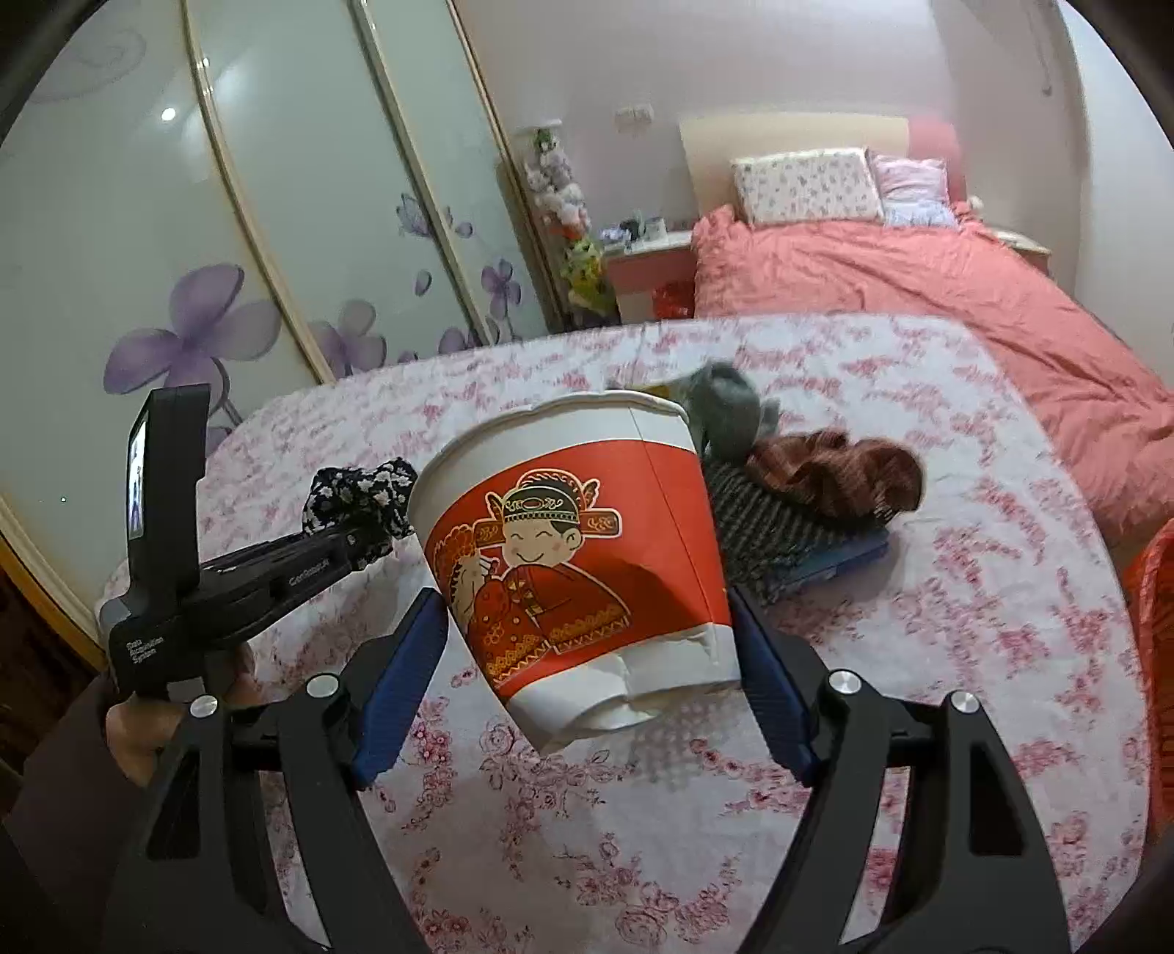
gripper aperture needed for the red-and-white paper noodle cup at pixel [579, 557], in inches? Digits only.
2.7

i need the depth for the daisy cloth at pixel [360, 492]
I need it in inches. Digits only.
9.1

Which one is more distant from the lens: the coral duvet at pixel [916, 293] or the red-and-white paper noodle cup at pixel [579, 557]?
coral duvet

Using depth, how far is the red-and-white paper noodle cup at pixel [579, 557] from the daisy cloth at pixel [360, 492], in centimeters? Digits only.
18.5

